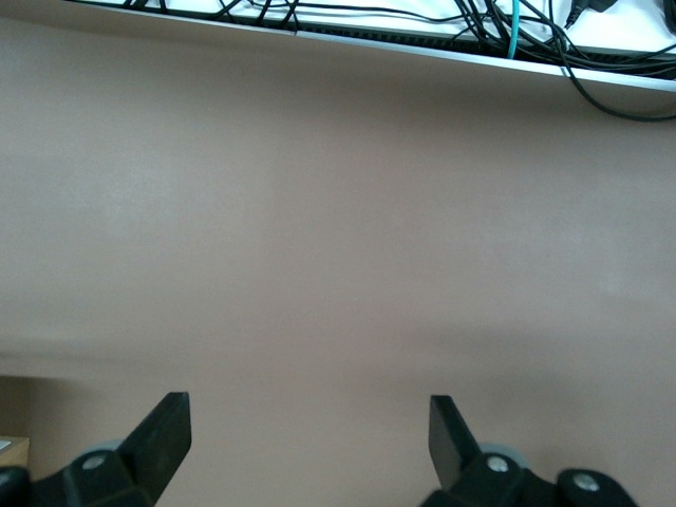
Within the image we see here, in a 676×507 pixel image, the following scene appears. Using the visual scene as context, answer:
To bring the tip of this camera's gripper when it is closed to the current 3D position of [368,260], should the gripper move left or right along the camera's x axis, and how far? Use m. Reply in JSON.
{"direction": "right", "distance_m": 0.047}

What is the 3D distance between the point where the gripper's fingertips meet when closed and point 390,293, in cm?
38.5

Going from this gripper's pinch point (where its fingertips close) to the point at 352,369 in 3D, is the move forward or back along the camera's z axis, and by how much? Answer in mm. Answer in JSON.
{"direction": "forward", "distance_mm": 376}

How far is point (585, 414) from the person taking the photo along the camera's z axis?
55.8cm

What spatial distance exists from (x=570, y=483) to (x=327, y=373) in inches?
18.10

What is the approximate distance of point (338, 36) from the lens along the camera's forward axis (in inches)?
20.86

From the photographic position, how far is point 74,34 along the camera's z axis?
514 mm

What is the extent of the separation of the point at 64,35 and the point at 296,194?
354 mm

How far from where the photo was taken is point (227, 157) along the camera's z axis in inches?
20.74

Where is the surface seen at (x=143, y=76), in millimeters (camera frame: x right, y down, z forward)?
(-253, -229, 519)

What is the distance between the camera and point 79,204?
1.702ft

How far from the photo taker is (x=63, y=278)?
52.0 centimetres

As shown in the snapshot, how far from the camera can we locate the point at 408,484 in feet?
1.795

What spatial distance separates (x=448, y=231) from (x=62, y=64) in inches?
21.24

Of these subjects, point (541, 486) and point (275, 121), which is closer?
point (541, 486)

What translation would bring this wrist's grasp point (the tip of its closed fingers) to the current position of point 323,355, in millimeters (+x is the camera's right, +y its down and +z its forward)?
(-11, 72, 374)

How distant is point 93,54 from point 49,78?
64 mm

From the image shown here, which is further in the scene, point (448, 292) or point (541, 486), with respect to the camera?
point (448, 292)

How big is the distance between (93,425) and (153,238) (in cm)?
25.5

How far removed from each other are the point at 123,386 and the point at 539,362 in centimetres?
55.4

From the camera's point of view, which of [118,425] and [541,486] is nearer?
[541,486]

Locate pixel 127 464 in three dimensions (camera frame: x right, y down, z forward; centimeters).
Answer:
(-5.9, 5.8, 11.2)

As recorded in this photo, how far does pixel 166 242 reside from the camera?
1.723 feet

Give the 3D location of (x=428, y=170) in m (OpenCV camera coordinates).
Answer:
(0.116, -0.112, 0.540)

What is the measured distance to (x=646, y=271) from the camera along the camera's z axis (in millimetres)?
558
